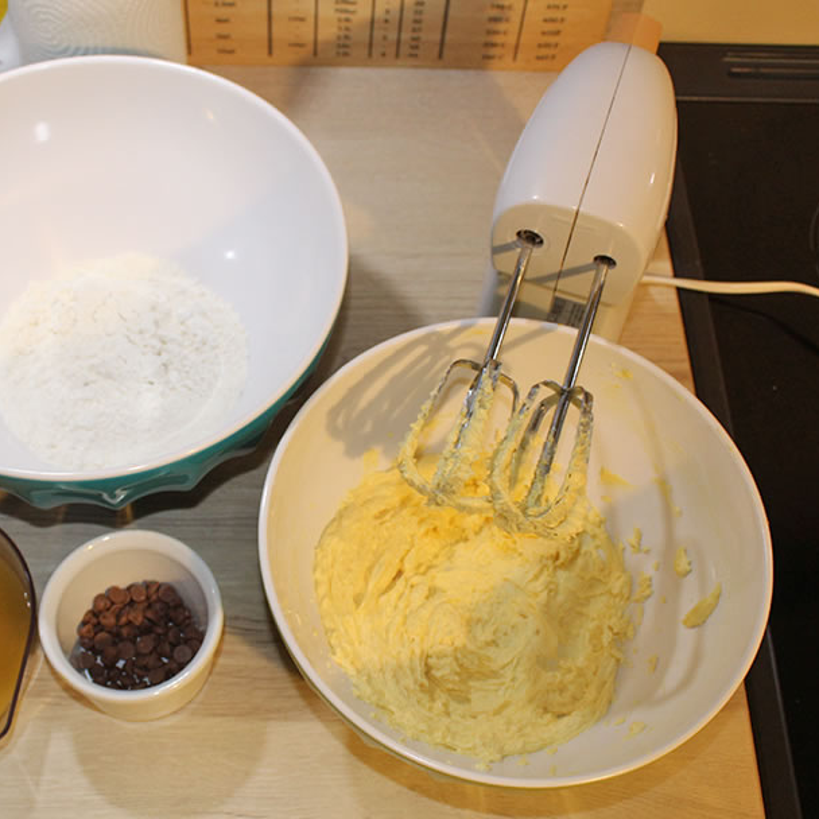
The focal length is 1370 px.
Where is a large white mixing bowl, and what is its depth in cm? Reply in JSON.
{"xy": [629, 489], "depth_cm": 69.7}
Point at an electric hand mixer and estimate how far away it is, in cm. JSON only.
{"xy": [569, 235], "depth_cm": 62.5}
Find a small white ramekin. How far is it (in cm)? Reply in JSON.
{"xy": [123, 571], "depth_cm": 66.6}
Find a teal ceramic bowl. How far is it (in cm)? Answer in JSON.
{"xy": [61, 217], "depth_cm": 79.1}
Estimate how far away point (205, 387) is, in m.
0.719
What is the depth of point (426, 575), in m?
0.668
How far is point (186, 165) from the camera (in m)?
0.793
